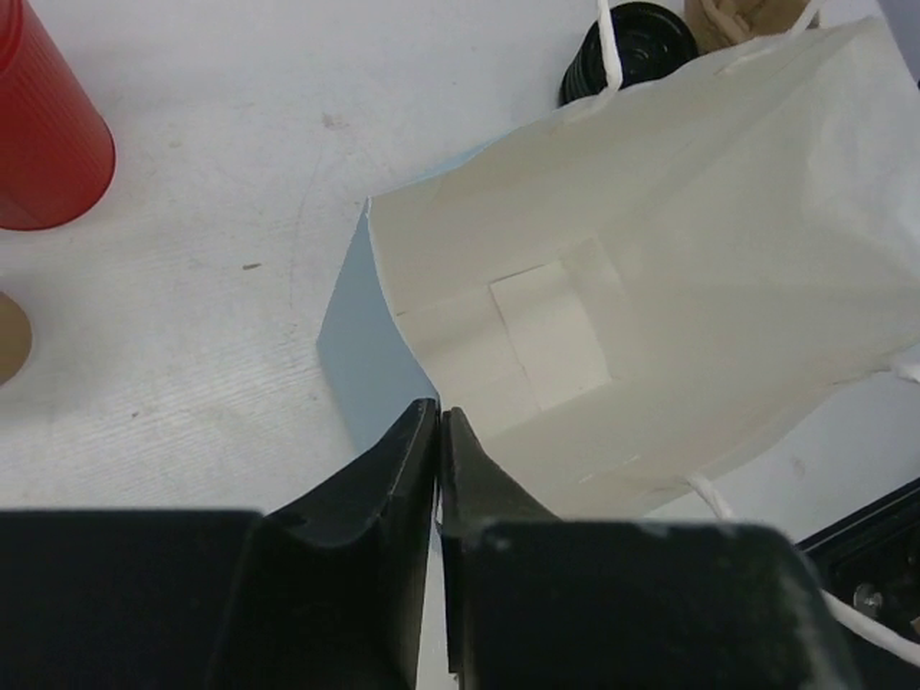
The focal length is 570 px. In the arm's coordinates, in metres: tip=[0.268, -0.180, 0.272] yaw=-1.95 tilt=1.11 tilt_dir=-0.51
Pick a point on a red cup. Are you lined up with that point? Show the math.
Red cup: pixel (55, 140)
Where the gripper would land if lowered vertically: (356, 450)
Gap right in the picture ≈ -0.181 m
Gap up in the picture ≈ 0.162 m
Picture right, in the arm's axes = (cos(yaw), sin(yaw)) = (cos(-1.95), sin(-1.95)) = (-0.370, -0.929)
Picture up, in the arm's axes = (-sin(yaw), cos(yaw)) = (0.929, -0.370)
Move = gap right × picture right + gap up × picture up = -0.181 × (-0.370, -0.929) + 0.162 × (0.929, -0.370) = (0.217, 0.108) m
New position = tip + move = (0.268, -0.180) + (0.217, 0.108) = (0.485, -0.072) m
Distance to move = √(0.217² + 0.108²) = 0.242 m
Lined up (within 0.02 m)? 0.242 ≥ 0.02, so no
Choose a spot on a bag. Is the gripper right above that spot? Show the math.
Bag: pixel (705, 291)
Where the gripper would land if lowered vertically: (356, 450)
Gap right in the picture ≈ 0.178 m
Gap up in the picture ≈ 0.087 m
Picture right, in the arm's axes = (cos(yaw), sin(yaw)) = (cos(-1.95), sin(-1.95)) = (-0.370, -0.929)
Picture up, in the arm's axes = (-sin(yaw), cos(yaw)) = (0.929, -0.370)
Move = gap right × picture right + gap up × picture up = 0.178 × (-0.370, -0.929) + 0.087 × (0.929, -0.370) = (0.015, -0.198) m
New position = tip + move = (0.268, -0.180) + (0.015, -0.198) = (0.283, -0.378) m
Distance to move = √(0.015² + (-0.198)²) = 0.199 m
Lined up (within 0.02 m)? 0.199 ≥ 0.02, so no
